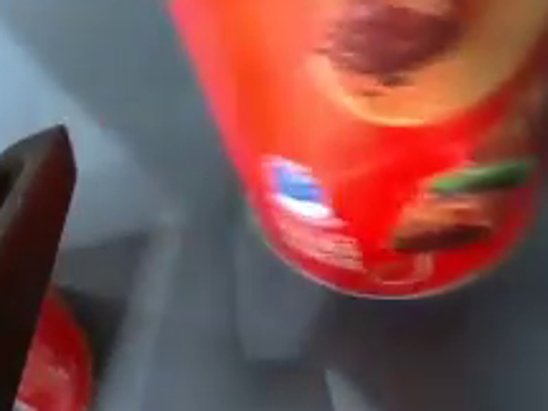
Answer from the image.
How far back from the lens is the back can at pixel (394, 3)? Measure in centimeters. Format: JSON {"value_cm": 11}
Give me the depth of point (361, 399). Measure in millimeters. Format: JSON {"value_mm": 177}
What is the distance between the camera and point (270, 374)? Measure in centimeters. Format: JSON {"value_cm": 18}
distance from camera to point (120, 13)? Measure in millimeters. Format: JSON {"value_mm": 251}
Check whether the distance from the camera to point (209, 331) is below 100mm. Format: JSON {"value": false}
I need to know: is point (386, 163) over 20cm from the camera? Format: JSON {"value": false}
